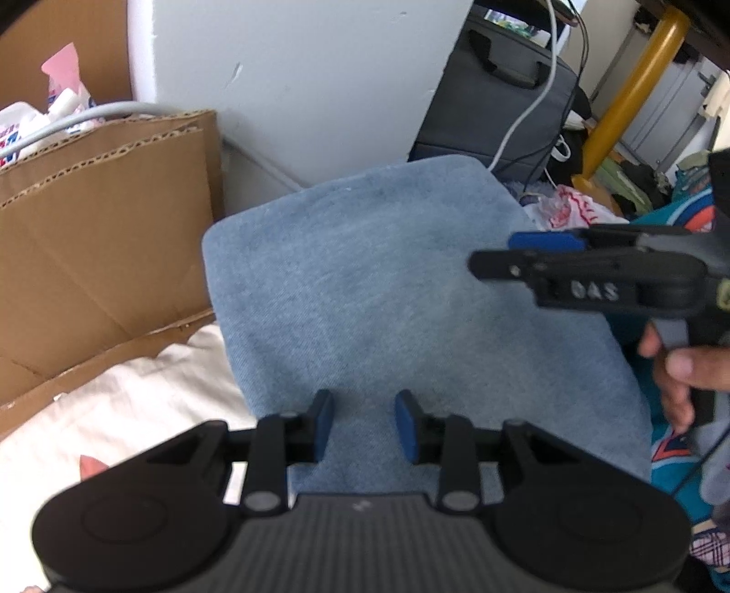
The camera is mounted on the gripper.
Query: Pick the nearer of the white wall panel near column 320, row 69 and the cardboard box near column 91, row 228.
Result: the cardboard box
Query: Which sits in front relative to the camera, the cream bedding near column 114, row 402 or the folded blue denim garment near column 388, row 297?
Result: the folded blue denim garment
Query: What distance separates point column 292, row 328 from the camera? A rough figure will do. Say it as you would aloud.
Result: seventeen centimetres
